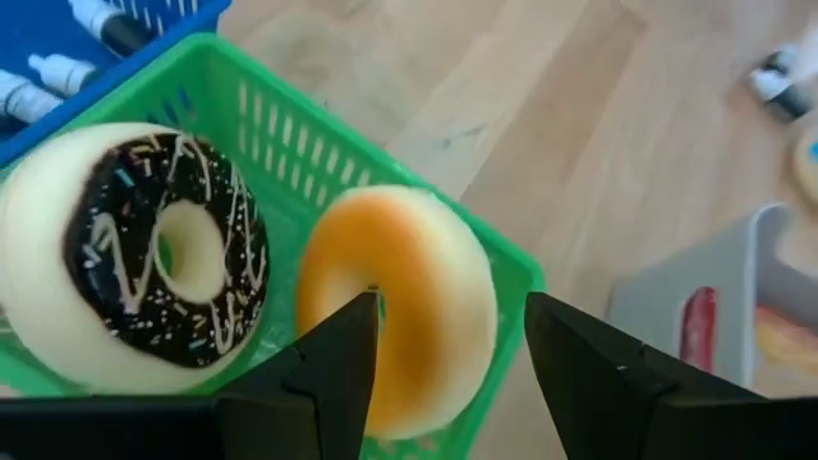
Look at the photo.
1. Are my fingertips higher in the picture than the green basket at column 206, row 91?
No
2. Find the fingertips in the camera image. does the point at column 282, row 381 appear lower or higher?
Lower
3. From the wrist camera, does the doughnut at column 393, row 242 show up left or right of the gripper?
Left
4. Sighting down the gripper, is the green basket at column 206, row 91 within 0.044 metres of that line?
No
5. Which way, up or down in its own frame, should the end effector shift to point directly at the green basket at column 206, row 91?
Up
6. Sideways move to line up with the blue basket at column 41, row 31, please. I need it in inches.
6.9 inches to the left
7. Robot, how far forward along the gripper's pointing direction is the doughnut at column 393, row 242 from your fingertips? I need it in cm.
1.2 centimetres
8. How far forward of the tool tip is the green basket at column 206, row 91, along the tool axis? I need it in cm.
6.7 centimetres
